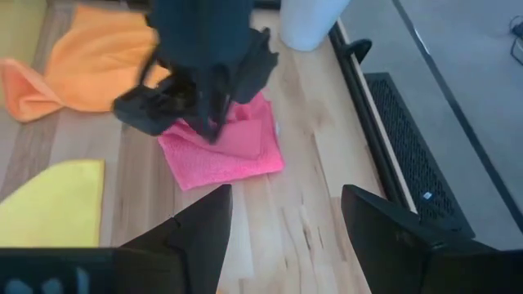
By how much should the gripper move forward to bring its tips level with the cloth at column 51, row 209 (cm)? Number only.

18.5

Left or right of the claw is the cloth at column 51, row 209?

left

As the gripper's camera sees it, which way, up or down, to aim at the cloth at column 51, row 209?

down

